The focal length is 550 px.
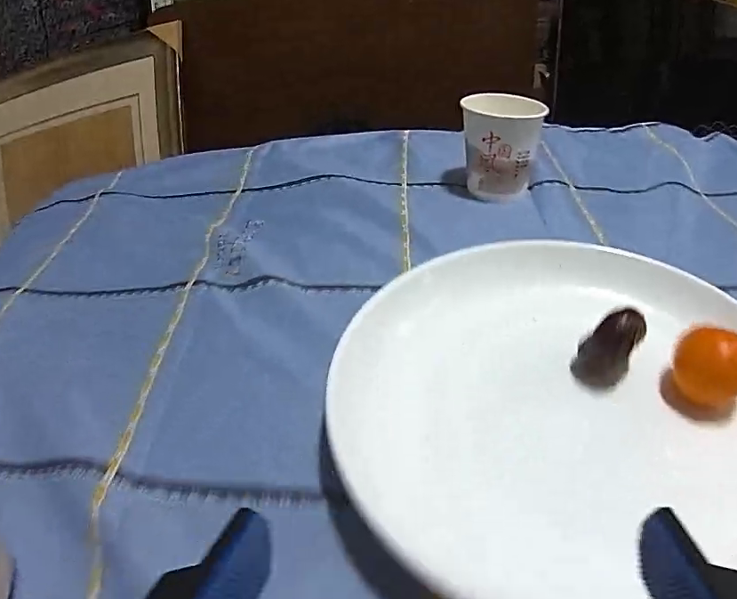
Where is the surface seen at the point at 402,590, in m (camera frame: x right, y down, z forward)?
(0.011, 0.114, 0.193)

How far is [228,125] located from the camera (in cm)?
121.5

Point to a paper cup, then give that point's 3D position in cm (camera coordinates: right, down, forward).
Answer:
(502, 147), at (10.5, -12.6, 42.4)

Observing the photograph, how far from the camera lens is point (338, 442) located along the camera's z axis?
0.687ft

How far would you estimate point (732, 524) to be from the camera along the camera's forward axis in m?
0.190

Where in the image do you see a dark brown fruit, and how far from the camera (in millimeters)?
[609, 344], 269 millimeters

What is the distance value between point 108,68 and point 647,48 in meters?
1.239

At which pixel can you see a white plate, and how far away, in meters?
(462,447), 0.241 meters

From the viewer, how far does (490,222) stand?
433 millimetres

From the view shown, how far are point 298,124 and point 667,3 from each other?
2.993 ft

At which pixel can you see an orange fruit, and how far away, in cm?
(713, 367), 23.0 cm

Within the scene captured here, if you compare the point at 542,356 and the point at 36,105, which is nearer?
the point at 542,356

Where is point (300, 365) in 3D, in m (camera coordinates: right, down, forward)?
(-0.038, 0.036, 0.302)

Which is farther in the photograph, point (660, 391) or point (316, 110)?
point (316, 110)

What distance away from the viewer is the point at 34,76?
3.548 ft

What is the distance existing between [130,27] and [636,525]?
56.77 inches

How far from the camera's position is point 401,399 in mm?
256

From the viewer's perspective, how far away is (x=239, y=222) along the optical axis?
44.4 cm

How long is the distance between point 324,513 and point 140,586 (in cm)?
8.9

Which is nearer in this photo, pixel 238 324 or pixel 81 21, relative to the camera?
pixel 238 324

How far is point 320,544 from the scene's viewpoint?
21.3cm
